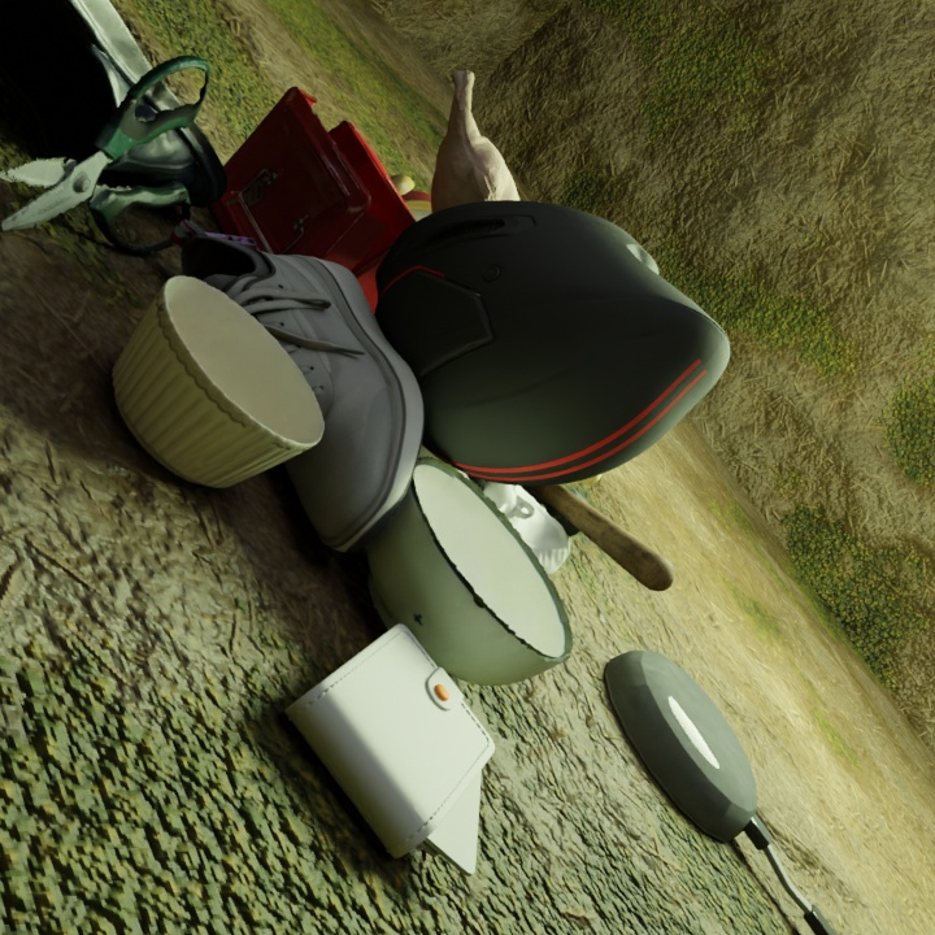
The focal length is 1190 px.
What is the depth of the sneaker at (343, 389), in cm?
73.9
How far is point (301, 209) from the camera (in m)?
0.89
